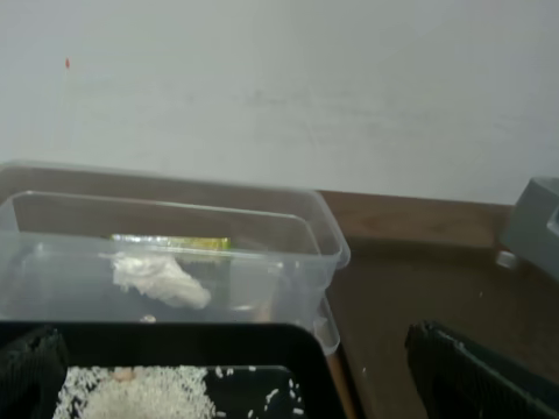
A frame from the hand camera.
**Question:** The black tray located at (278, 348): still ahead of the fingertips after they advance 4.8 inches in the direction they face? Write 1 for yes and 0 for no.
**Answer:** 1

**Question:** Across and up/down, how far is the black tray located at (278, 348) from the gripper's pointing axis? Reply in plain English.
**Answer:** You'd move 1.5 inches right and 6.5 inches down.

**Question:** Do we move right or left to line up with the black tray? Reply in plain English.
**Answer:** The black tray? right.

